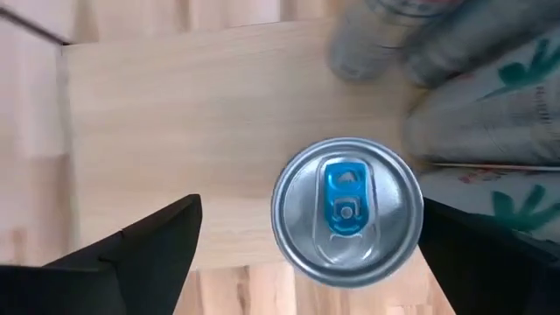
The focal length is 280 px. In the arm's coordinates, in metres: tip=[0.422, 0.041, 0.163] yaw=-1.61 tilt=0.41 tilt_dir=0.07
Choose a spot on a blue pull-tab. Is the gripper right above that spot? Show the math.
Blue pull-tab: at (346, 206)
Spot straight below the gripper: (312, 205)
Error right in the image ≈ 0.010 m
Error up in the image ≈ 0.001 m
Image right, in the arm's axes = (cos(yaw), sin(yaw)) = (cos(-1.61), sin(-1.61)) = (-0.039, -0.999)
Image up, in the arm's axes = (-sin(yaw), cos(yaw)) = (0.999, -0.039)
Move = error right × image right + error up × image up = 0.010 × (-0.039, -0.999) + 0.001 × (0.999, -0.039) = (0.001, -0.010) m
Target = tip + move = (0.422, 0.041) + (0.001, -0.010) = (0.423, 0.031) m
Distance to move = √(0.001² + (-0.010)²) = 0.010 m
Lined up (within 0.02 m)? 0.010 < 0.02, so yes
